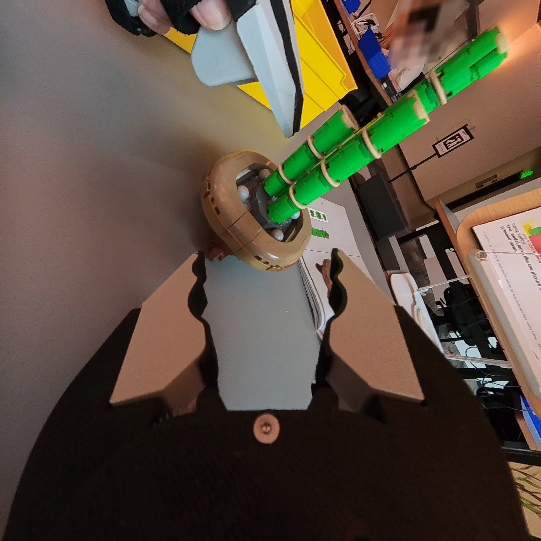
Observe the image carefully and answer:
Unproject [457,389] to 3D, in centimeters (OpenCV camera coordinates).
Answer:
(5.1, 3.2, 6.2)

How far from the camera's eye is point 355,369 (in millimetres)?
66

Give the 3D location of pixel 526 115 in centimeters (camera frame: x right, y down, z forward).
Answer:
(547.0, -330.5, 484.5)

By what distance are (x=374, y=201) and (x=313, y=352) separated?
37.7 centimetres

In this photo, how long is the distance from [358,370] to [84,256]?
0.492ft

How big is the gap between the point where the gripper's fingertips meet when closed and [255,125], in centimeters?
23.9

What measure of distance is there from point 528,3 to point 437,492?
27.262 ft

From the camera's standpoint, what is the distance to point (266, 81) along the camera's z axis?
5.35 inches

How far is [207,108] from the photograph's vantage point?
24.9cm

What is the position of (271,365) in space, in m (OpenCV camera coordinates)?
(0.001, 0.080, 0.190)

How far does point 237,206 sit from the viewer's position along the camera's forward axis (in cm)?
14.9

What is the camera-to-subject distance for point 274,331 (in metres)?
0.204

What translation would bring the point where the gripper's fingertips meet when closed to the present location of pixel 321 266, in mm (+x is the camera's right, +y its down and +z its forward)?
(67, 8, 135)

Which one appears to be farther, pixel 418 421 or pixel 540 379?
pixel 540 379

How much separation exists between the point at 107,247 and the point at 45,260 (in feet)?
0.093

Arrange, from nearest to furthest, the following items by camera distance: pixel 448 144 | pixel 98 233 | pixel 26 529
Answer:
pixel 26 529, pixel 98 233, pixel 448 144

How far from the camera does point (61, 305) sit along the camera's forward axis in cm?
11.5

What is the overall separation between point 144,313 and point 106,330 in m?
0.059

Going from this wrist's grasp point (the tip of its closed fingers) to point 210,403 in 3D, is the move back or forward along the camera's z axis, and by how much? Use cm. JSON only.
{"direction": "back", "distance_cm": 9.5}

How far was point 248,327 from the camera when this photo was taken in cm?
18.7

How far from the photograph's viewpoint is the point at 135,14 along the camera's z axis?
0.483 feet

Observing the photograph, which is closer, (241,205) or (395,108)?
(395,108)

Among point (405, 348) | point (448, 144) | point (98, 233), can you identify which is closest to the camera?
point (405, 348)

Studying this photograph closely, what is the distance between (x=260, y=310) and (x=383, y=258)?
0.364 meters

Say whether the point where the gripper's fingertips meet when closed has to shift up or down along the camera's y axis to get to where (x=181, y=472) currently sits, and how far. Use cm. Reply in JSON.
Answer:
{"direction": "down", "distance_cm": 5.2}

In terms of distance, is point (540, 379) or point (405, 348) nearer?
point (405, 348)

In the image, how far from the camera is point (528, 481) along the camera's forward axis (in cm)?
26.4
